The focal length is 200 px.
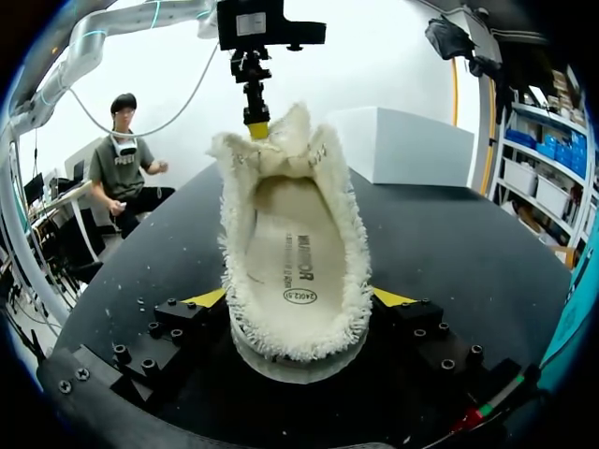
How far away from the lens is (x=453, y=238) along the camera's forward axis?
0.18 metres

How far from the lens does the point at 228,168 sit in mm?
109

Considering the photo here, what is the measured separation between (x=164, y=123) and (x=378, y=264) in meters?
1.76

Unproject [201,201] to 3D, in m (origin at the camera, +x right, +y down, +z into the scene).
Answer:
(-0.155, -0.032, 0.281)

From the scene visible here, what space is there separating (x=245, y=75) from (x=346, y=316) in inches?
7.54

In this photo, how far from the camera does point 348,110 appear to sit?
1.333 ft

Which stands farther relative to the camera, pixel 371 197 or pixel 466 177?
pixel 466 177

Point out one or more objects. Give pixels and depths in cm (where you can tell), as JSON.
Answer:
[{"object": "shoe", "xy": [290, 186]}, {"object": "printed insole", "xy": [292, 267], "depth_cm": 12.0}]

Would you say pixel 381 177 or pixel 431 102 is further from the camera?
pixel 431 102

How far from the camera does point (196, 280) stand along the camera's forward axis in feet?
0.45

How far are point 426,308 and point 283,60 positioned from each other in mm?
1597

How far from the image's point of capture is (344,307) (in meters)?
0.08

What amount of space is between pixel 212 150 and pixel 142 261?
0.14m

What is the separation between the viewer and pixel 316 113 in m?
1.31

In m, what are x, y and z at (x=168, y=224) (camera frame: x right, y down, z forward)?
(-0.176, 0.003, 0.220)

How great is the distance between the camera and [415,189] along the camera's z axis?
326mm

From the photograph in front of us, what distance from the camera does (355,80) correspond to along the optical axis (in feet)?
3.87

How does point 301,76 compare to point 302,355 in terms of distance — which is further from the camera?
point 301,76
